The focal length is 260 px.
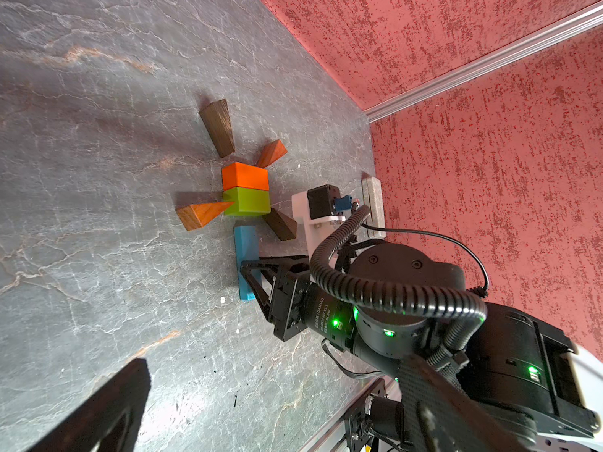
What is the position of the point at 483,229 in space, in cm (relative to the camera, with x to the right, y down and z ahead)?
(49.0, 0.9, 76.1)

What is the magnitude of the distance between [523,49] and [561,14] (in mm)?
78

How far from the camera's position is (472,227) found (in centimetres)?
77.4

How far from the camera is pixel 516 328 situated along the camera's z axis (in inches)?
8.41

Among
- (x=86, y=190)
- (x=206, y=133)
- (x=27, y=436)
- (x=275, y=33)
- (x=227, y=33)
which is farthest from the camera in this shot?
(x=275, y=33)

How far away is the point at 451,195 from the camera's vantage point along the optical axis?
2.647 feet

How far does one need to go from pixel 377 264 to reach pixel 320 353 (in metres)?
0.33

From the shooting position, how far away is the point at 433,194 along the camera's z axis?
2.728 feet

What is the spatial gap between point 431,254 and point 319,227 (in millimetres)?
665

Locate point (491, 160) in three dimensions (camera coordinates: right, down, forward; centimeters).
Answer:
(51.2, -16.8, 76.4)

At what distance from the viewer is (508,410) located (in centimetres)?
18.6

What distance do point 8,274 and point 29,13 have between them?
0.20 meters

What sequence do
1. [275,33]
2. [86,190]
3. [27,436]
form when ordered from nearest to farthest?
1. [27,436]
2. [86,190]
3. [275,33]

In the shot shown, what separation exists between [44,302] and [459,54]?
3.164 ft

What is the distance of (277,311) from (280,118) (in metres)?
0.34

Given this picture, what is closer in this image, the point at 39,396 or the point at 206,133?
the point at 39,396

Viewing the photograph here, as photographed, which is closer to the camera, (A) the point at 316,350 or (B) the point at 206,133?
(B) the point at 206,133

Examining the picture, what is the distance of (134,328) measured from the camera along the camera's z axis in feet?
0.72

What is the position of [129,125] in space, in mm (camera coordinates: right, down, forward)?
(-173, -95, 240)

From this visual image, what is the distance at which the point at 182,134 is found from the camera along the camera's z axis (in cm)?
29.1

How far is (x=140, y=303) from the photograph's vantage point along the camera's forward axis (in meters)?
0.23

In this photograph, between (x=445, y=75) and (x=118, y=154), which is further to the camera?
(x=445, y=75)

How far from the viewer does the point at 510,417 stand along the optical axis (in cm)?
18.3
